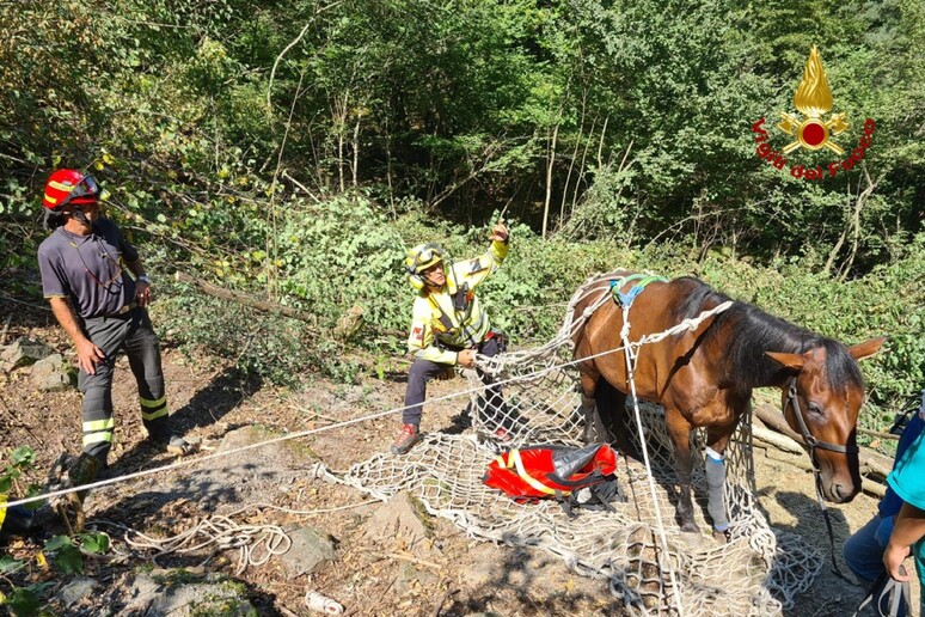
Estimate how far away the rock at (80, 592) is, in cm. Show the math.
Edge pixels: (59, 601), (95, 580)
Actual size: about 17.0 cm
Size in pixels = sqrt((95 - 59)^2 + (601 - 580)^2) = 42 px
Focal length: about 550 px
Depth = focal length * actual size / size in pixels = 550 * 17.0 / 42 = 222.6 cm
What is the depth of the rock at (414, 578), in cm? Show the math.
Edge pixels: (394, 579), (437, 579)
Actual size: about 22.2 cm
Size in pixels = 437 - 394 = 43 px
Depth = focal length * actual size / size in pixels = 550 * 22.2 / 43 = 284.0 cm
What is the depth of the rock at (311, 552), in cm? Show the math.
Edge pixels: (279, 557), (336, 557)
Actual size: about 30.0 cm
Size in pixels = 336 - 279 = 57 px
Depth = focal length * actual size / size in pixels = 550 * 30.0 / 57 = 289.5 cm
